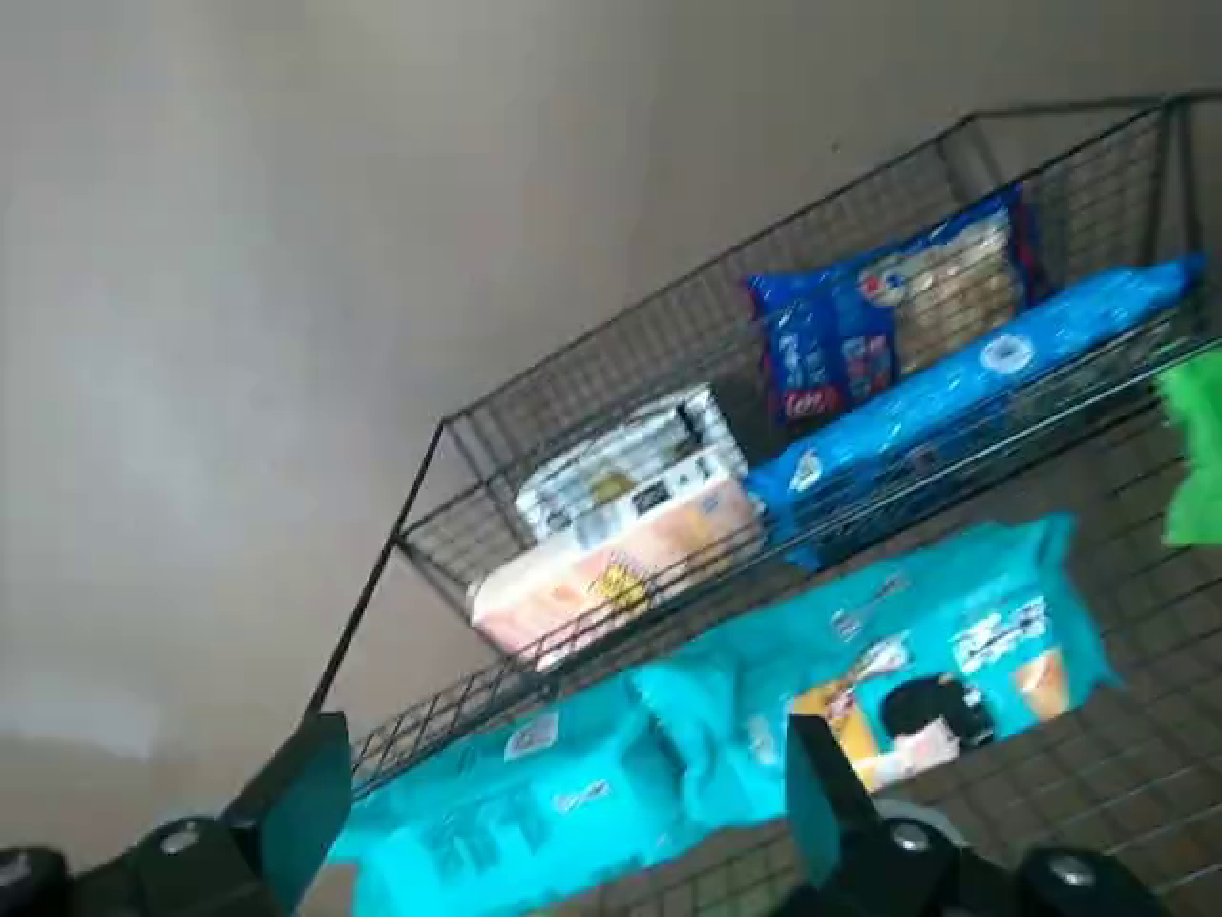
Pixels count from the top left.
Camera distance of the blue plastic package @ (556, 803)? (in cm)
20.2 cm.
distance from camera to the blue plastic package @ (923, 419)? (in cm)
35.4 cm.
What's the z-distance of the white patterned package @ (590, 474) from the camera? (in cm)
51.5 cm.
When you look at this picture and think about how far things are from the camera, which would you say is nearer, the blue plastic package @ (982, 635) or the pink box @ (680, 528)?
The blue plastic package.
